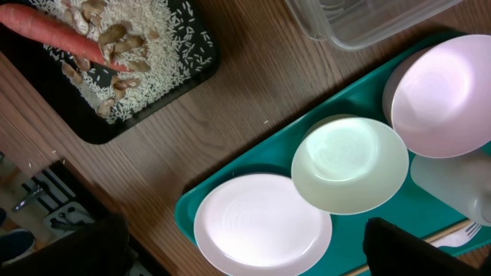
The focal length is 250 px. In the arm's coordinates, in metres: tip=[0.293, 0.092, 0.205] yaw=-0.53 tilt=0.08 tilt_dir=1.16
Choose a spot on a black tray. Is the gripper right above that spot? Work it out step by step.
Black tray: pixel (24, 52)
Where the gripper would land: (248, 101)
Offset right in the picture ≈ -0.247 m
Offset up in the picture ≈ 0.054 m
Picture right, in the arm's axes = (cos(yaw), sin(yaw)) = (cos(-0.53), sin(-0.53)) = (0.863, -0.506)
Picture up, in the arm's axes = (-sin(yaw), cos(yaw)) = (0.506, 0.863)
Move = offset right · picture right + offset up · picture up = -0.247 · (0.863, -0.506) + 0.054 · (0.506, 0.863) = (-0.186, 0.172) m
New position = tip + move = (0.293, 0.092) + (-0.186, 0.172) = (0.107, 0.264) m
Length of the move = √((-0.186)² + 0.172²) = 0.253 m
Lined up (within 0.02 m)? 0.253 ≥ 0.02, so no
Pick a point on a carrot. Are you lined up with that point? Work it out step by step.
Carrot: pixel (21, 18)
Where the gripper would land: (248, 101)
Offset right in the picture ≈ -0.227 m
Offset up in the picture ≈ 0.086 m
Picture right, in the arm's axes = (cos(yaw), sin(yaw)) = (cos(-0.53), sin(-0.53)) = (0.863, -0.506)
Picture up, in the arm's axes = (-sin(yaw), cos(yaw)) = (0.506, 0.863)
Move = offset right · picture right + offset up · picture up = -0.227 · (0.863, -0.506) + 0.086 · (0.506, 0.863) = (-0.152, 0.189) m
New position = tip + move = (0.293, 0.092) + (-0.152, 0.189) = (0.141, 0.281) m
Length of the move = √((-0.152)² + 0.189²) = 0.243 m
Lined up (within 0.02 m)? 0.243 ≥ 0.02, so no
